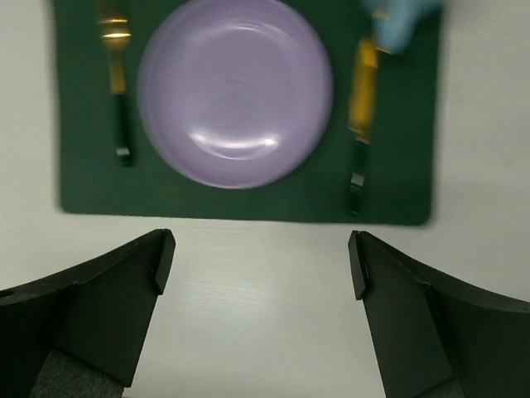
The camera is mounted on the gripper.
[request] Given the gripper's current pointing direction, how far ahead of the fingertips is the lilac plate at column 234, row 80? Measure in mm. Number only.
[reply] 242
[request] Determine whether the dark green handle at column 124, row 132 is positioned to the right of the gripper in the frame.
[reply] no
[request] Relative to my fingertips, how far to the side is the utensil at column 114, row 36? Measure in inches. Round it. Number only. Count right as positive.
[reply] -7
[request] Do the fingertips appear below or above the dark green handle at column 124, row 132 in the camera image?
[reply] below
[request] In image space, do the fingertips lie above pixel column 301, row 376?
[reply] yes
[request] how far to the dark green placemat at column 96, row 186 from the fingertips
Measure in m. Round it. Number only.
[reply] 0.32
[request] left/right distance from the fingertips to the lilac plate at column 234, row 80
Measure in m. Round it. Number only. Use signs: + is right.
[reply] -0.04
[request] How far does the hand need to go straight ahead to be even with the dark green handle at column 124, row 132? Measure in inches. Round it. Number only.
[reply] 9
